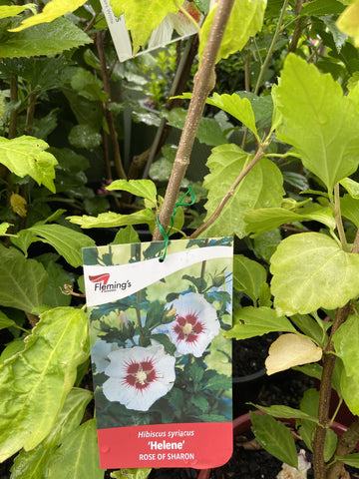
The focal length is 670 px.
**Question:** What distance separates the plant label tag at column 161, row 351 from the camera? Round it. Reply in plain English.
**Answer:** The estimated depth of the plant label tag at column 161, row 351 from the camera is 0.38 metres.

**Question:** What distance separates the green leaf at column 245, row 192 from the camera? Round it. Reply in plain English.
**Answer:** The estimated depth of the green leaf at column 245, row 192 from the camera is 0.41 metres.

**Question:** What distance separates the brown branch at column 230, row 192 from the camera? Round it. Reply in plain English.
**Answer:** The estimated depth of the brown branch at column 230, row 192 from the camera is 0.38 metres.

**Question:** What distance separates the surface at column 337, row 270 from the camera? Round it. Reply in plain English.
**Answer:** The estimated depth of the surface at column 337, row 270 from the camera is 0.35 metres.

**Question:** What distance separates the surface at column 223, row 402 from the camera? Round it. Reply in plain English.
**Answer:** The estimated depth of the surface at column 223, row 402 from the camera is 0.40 metres.

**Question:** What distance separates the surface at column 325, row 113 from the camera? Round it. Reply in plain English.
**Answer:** The estimated depth of the surface at column 325, row 113 from the camera is 0.33 metres.

